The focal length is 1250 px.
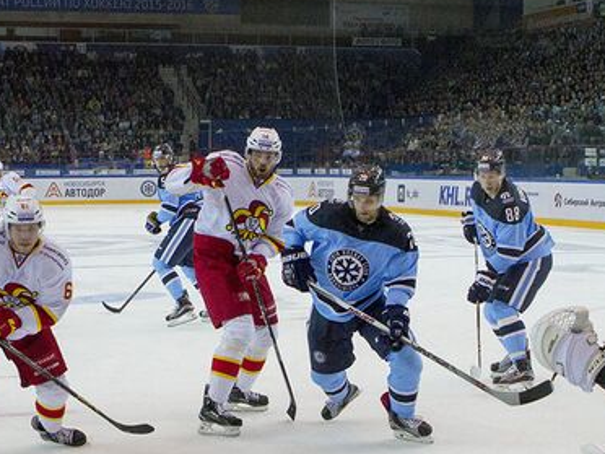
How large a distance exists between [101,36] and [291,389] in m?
26.4

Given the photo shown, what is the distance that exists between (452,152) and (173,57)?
12633 millimetres

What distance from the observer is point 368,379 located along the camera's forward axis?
5.83 m

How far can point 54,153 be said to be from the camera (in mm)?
24422

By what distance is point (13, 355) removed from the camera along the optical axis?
437cm

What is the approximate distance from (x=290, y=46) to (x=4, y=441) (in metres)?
26.8

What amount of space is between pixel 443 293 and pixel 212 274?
4.43 metres

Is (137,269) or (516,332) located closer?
(516,332)

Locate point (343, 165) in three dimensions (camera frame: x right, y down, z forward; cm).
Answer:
(76, -113, 2277)

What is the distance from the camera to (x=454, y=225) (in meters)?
17.0

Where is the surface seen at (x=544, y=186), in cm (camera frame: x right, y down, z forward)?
(334, -56, 1715)

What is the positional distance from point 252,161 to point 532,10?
25560mm

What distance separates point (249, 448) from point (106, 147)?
72.9 ft

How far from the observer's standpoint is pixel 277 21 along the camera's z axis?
3097 cm

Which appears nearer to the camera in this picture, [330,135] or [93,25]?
[330,135]

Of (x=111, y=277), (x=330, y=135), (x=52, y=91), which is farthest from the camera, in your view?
(x=52, y=91)

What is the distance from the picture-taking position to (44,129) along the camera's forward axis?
1107 inches

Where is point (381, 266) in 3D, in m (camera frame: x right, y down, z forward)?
(0.29, 0.15, 4.65)

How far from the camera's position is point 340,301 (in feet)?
15.1

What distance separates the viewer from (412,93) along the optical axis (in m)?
30.7

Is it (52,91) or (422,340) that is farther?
(52,91)

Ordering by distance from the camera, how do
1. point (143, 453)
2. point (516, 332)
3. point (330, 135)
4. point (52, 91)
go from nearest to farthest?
point (143, 453), point (516, 332), point (330, 135), point (52, 91)

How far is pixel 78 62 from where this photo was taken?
30.2 m
